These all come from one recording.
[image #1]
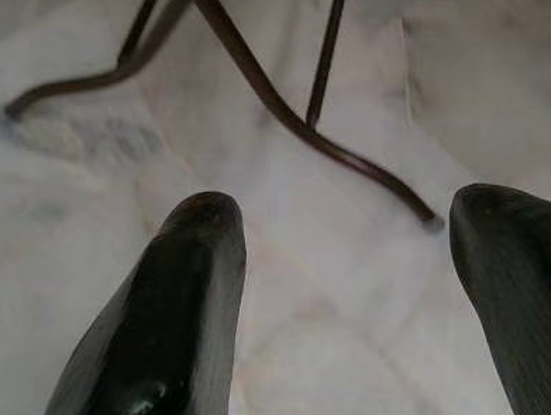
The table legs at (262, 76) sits 0.619 meters from the camera.
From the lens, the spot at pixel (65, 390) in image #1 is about 0.065 meters away.
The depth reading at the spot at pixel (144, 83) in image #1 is 0.869 meters.
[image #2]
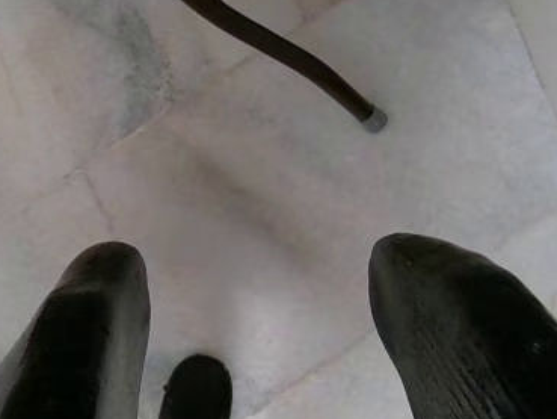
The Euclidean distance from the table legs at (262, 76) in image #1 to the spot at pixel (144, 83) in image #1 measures 0.316 meters.
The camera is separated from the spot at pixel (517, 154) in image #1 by 0.842 meters.
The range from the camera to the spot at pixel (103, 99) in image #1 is 0.856 meters.
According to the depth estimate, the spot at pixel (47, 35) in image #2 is 0.669 meters from the camera.
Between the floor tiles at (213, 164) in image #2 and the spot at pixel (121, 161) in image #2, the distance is 0.102 meters.
